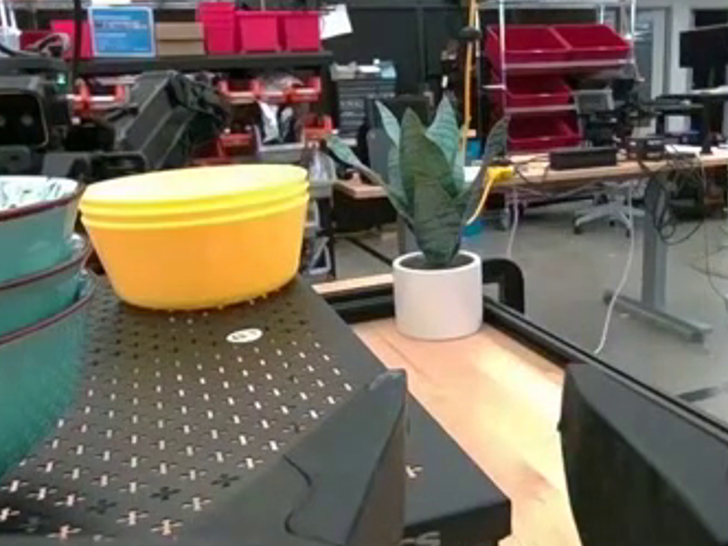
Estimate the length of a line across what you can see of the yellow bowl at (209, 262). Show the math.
True size ≈ 9.7 cm
Opposite edges: (104, 267), (298, 247)
Size in the image = sqrt((298 - 104)^2 + (267 - 247)^2) = 195 px
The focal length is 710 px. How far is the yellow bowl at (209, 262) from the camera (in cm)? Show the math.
Distance = focal length * true size / size in the image = 710 * 9.7 / 195 = 35.3 cm
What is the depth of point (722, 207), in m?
5.367
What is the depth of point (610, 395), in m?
0.093
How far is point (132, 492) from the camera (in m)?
0.183
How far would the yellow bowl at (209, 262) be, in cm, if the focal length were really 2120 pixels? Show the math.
Distance = focal length * true size / size in the image = 2120 * 9.7 / 195 = 105.5 cm
